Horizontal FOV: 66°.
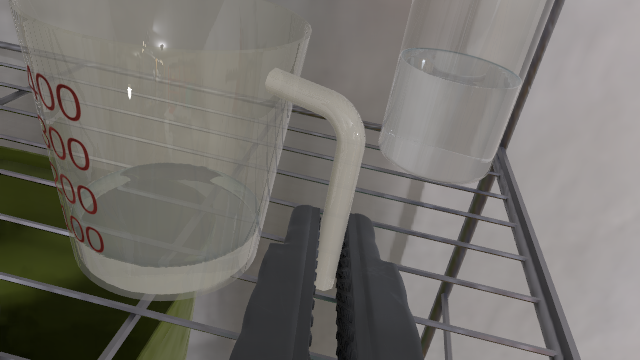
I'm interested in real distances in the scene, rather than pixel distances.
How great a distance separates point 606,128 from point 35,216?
0.59 m

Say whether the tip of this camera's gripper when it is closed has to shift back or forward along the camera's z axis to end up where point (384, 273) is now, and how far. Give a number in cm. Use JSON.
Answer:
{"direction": "back", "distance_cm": 5.6}

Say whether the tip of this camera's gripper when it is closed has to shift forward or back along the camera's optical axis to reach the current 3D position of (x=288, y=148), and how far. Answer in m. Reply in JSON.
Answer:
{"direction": "forward", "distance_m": 0.156}

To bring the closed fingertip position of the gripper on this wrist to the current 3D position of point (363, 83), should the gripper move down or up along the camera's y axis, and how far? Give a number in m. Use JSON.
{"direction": "up", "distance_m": 0.123}

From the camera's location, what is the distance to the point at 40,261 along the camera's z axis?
541 millimetres

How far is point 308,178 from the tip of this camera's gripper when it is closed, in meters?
0.13

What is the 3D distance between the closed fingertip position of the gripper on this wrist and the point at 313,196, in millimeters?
376

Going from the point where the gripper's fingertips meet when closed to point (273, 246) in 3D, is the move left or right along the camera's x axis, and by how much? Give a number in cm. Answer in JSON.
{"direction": "left", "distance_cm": 1.8}

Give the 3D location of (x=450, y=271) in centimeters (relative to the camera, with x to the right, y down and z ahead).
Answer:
(13.2, 9.2, 49.6)

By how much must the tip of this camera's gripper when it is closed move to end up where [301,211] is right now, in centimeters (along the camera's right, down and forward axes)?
(-1.1, -1.1, -1.4)

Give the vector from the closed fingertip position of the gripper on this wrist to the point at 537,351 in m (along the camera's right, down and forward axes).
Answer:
(0.097, 0.056, 0.020)

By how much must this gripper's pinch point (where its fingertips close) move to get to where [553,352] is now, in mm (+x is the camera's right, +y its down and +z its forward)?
(104, 56, 20)

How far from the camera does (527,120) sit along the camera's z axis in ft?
1.63

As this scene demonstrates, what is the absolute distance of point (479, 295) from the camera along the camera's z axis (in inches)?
23.97

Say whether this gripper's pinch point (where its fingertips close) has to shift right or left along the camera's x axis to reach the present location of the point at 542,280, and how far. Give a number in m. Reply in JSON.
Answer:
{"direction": "right", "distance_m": 0.119}

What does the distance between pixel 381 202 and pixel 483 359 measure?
27.4cm

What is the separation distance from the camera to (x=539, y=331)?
61.9 cm

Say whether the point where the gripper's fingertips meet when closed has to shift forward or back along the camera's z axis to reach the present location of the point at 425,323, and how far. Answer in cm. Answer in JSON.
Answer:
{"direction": "forward", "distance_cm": 2.4}

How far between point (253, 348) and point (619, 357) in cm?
67.0

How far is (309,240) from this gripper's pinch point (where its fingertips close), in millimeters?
40
